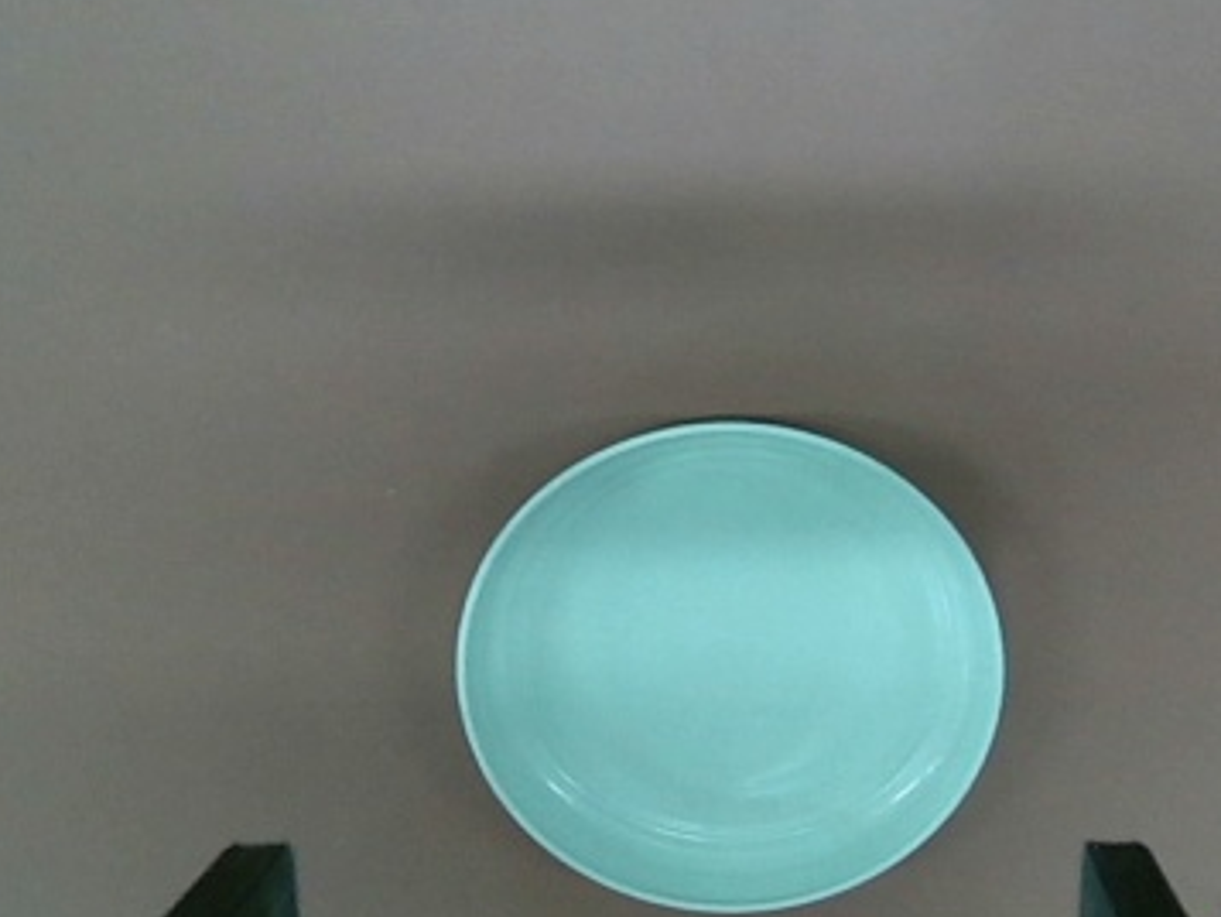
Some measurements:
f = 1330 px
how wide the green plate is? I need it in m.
About 0.196 meters.
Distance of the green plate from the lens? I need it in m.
About 0.501 meters.
